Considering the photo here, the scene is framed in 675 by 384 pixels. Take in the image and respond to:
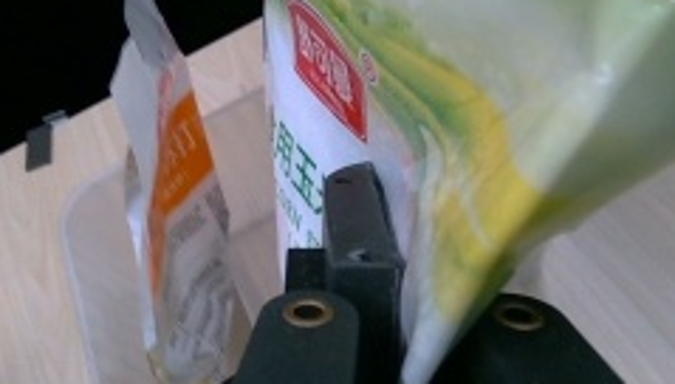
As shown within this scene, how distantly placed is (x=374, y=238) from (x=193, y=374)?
211 mm

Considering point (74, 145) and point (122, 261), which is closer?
point (122, 261)

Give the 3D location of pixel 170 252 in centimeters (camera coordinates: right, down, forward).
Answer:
(-7.4, 2.7, 27.1)

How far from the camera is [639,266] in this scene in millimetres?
338

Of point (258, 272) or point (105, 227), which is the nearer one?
point (105, 227)

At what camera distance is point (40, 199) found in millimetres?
459

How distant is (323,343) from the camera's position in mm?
67

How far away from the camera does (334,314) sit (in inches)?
2.80

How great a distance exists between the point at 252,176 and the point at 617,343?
0.222 meters

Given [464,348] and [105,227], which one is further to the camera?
[105,227]

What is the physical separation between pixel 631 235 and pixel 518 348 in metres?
0.315

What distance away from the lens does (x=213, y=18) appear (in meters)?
1.053

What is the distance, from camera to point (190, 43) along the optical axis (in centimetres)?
106.6

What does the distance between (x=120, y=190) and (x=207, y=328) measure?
0.338 ft

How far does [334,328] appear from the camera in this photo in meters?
0.069

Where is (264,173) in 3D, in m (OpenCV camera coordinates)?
(-0.046, -0.012, 0.383)

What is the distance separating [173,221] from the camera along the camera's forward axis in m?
0.275
